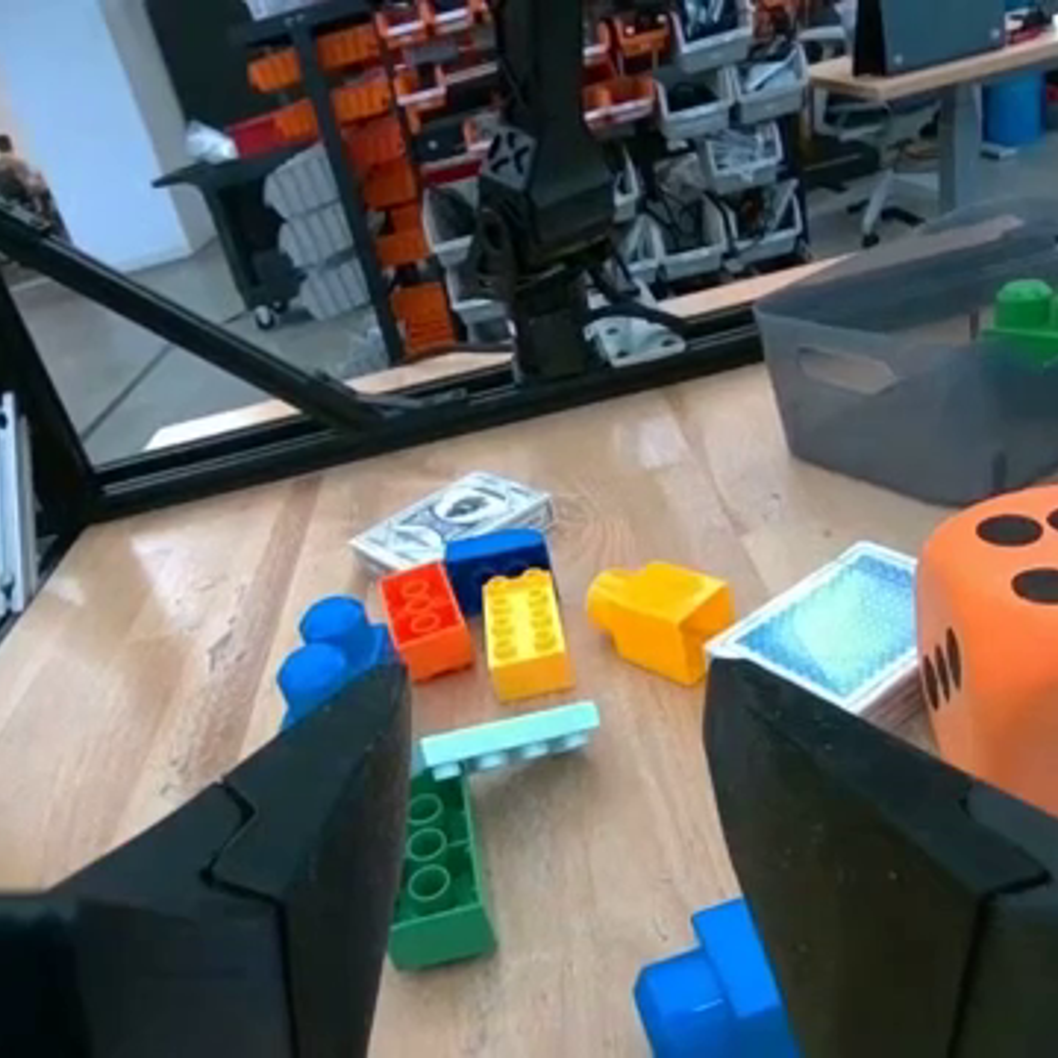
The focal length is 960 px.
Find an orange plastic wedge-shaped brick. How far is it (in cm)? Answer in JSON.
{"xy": [656, 603], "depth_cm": 37.1}
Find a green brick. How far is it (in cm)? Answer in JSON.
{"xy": [442, 936], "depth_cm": 27.6}
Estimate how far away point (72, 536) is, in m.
0.679
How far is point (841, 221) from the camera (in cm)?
355.9
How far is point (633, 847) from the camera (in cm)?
30.8
